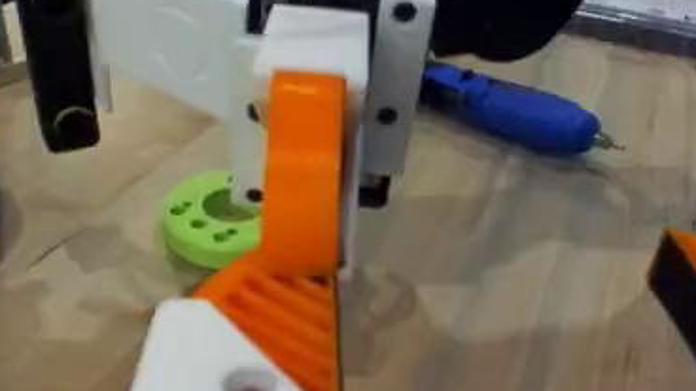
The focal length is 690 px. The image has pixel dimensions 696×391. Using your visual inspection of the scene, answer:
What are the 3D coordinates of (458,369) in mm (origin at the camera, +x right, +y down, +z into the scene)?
(60, 94, 370)

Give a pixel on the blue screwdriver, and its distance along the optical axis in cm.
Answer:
(515, 102), 56.2 cm

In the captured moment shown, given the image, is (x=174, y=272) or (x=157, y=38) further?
(x=174, y=272)

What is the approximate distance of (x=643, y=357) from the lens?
1.288 ft

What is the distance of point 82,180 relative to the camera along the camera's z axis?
47.9 cm

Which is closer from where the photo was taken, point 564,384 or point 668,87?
point 564,384

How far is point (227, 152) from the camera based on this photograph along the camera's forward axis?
0.528m

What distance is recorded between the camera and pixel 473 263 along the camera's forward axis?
1.464ft

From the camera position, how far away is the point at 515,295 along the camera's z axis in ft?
1.392

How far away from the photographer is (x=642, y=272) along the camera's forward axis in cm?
45.7

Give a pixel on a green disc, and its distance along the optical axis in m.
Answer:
(212, 218), 0.447 m

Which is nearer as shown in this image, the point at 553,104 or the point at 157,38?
the point at 157,38

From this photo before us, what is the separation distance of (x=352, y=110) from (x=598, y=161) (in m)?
0.433

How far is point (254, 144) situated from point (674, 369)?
278 mm

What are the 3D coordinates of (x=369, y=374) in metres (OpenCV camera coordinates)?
(0.011, 0.095, 0.361)

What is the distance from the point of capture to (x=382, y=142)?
0.252 m

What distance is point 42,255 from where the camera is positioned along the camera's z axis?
0.412 meters

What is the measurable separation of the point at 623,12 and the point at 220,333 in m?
0.771

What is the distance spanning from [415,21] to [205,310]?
123 mm
